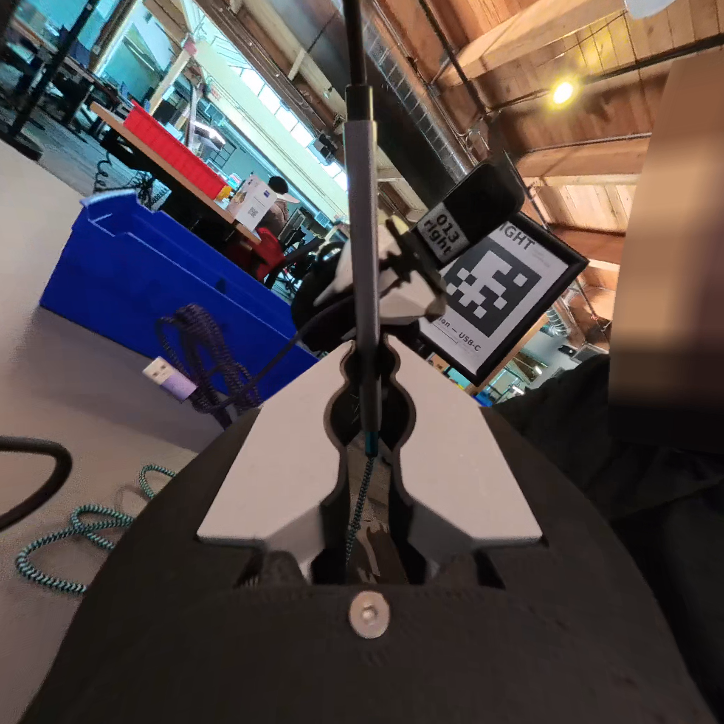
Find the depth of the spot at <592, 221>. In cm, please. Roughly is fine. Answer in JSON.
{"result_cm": 416}
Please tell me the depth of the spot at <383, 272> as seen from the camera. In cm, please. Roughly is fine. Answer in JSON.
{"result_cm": 26}
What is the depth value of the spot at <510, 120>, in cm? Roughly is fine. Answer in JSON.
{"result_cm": 388}
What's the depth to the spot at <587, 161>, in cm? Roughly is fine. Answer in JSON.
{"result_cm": 324}
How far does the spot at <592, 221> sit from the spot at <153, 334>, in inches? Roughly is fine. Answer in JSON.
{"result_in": 202}
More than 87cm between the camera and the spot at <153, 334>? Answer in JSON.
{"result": false}
